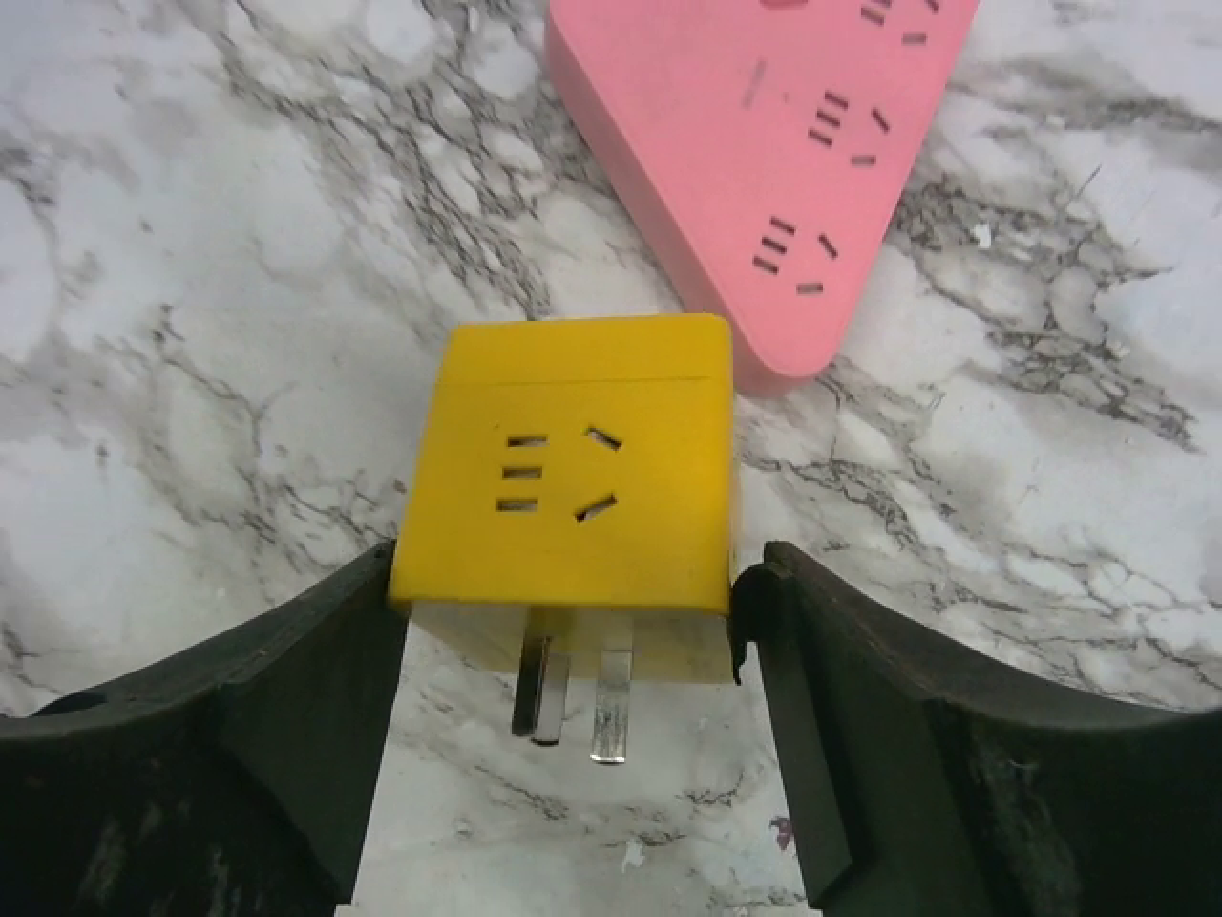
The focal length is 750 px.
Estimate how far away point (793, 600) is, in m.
0.119
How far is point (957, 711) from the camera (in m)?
0.067
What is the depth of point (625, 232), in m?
0.251
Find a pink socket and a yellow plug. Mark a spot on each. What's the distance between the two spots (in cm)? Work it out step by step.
Pink socket: pixel (764, 155), depth ≈ 21.2 cm
Yellow plug: pixel (564, 497), depth ≈ 13.0 cm
Difference in the image plane ≈ 10.7 cm
Depth difference = 21.2 - 13.0 = 8.2 cm
Straight-line distance = √(difference in the image plane² + depth difference²) = √(10.7² + 8.2²) = 13.5 cm
